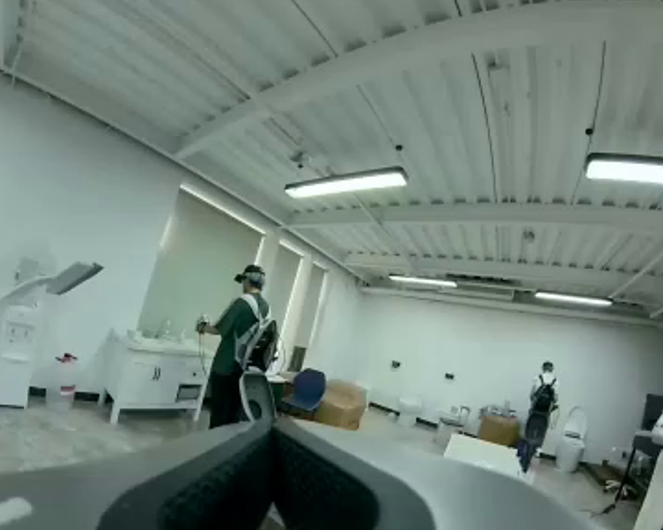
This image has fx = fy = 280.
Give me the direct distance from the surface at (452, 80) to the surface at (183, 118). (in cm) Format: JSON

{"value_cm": 227.2}

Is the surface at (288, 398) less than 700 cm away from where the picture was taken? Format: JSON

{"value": true}

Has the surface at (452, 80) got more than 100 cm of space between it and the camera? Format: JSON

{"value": true}

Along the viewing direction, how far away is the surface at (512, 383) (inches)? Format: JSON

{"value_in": 183.2}

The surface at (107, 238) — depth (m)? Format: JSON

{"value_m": 2.221}

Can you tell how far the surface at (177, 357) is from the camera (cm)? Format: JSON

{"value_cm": 240.3}

